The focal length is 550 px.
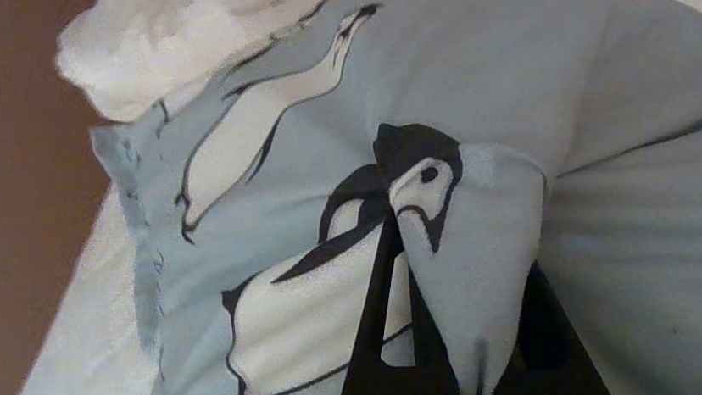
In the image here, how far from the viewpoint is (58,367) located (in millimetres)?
950

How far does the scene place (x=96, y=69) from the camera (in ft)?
3.51

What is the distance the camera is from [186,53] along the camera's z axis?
101.1cm

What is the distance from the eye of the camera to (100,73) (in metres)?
1.07

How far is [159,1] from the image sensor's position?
42.48 inches

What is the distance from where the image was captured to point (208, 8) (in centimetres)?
100.5

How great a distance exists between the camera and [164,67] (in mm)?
1026

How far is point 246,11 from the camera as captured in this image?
993 millimetres

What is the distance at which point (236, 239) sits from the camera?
199 mm
